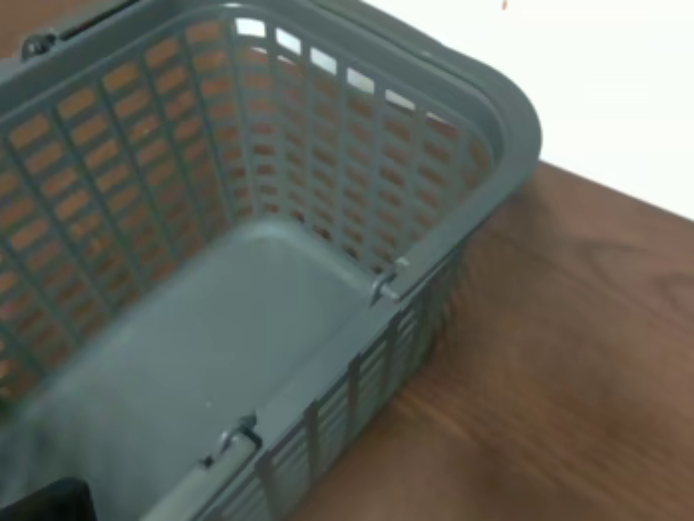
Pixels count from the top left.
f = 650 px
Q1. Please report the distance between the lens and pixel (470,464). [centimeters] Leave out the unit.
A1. 53.2

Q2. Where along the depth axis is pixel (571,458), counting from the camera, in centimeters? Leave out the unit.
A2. 53.1

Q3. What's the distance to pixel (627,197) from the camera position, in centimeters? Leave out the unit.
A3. 70.4

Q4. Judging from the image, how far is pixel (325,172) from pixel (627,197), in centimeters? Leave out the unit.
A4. 36.4

